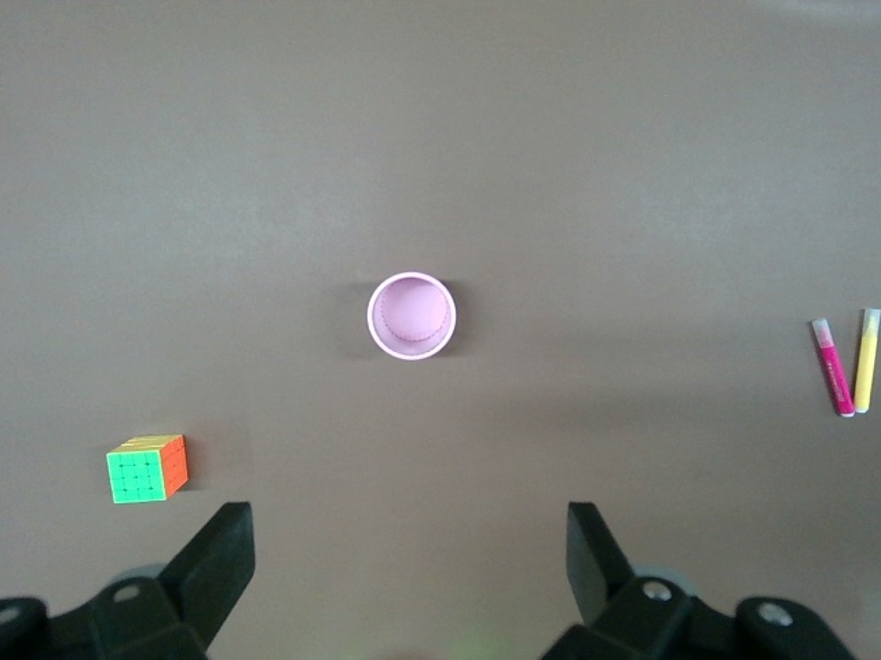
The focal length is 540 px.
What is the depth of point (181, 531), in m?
0.666
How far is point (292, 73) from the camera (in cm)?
59.8
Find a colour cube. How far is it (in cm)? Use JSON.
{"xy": [147, 466], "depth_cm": 59.1}
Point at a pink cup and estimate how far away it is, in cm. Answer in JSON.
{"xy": [410, 310], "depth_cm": 63.2}
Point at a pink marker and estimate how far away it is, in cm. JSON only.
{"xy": [833, 370], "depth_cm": 65.6}
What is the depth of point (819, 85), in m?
0.619
